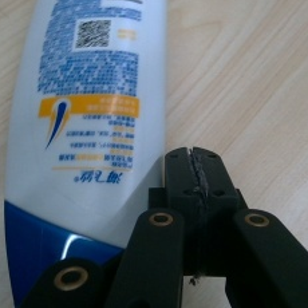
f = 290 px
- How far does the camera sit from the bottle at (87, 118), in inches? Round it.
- It's 4 inches away.
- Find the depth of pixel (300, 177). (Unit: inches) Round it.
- Roughly 5 inches.
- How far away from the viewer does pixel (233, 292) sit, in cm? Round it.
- Close to 7 centimetres.
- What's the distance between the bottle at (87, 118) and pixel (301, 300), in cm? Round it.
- Somewhere around 9 centimetres.
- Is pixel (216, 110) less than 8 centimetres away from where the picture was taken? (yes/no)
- No.
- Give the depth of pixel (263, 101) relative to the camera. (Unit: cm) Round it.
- That's 14 centimetres.
